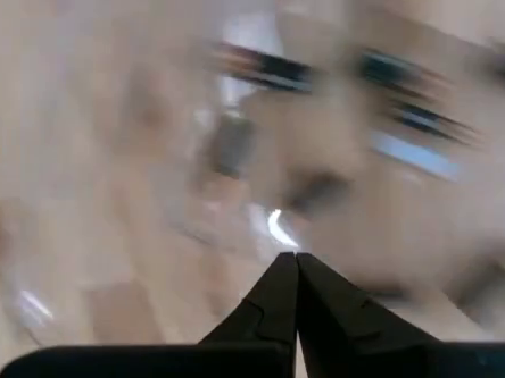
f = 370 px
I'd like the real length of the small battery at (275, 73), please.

Roughly 1.9 inches.

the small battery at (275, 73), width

roughly 0.6 inches

